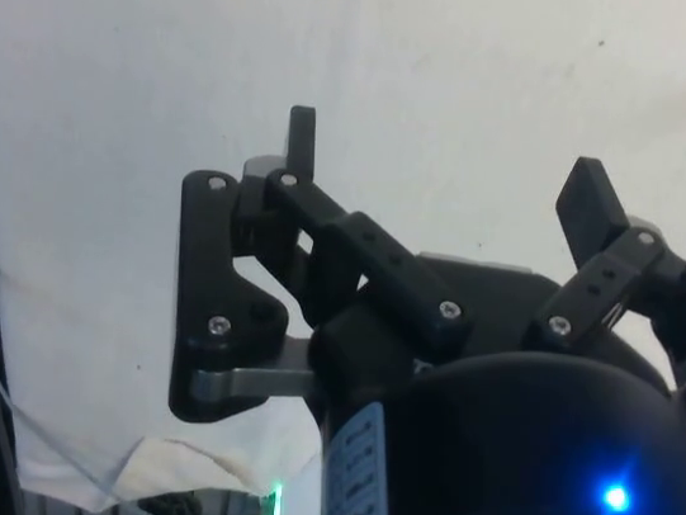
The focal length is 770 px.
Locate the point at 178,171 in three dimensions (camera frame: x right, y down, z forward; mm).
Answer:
(-123, -64, 576)

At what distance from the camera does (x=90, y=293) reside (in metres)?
0.659

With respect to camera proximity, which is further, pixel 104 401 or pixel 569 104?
pixel 104 401

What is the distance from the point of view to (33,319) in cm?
67.9

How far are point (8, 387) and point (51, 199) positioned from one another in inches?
9.56

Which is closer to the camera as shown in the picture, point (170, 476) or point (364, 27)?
point (364, 27)

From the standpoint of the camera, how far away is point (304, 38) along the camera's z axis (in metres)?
0.506

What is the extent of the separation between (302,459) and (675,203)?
44.3cm

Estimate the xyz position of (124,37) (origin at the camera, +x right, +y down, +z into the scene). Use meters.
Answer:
(-0.143, -0.144, 0.508)

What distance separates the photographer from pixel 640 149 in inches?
21.92

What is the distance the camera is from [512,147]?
55.7 cm

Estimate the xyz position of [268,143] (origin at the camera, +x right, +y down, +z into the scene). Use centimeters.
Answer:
(-5.4, -8.2, 55.9)

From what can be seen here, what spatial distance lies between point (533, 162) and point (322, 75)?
0.168m

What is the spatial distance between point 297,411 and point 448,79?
0.376 m

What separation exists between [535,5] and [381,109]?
12.0cm

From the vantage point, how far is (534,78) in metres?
0.522

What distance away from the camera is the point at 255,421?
2.509 ft

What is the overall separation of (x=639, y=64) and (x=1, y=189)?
467mm

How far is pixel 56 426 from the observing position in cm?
77.8

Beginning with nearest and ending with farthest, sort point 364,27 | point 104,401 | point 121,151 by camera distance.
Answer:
point 364,27 < point 121,151 < point 104,401

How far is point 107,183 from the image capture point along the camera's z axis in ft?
1.916

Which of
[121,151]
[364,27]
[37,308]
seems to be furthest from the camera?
[37,308]
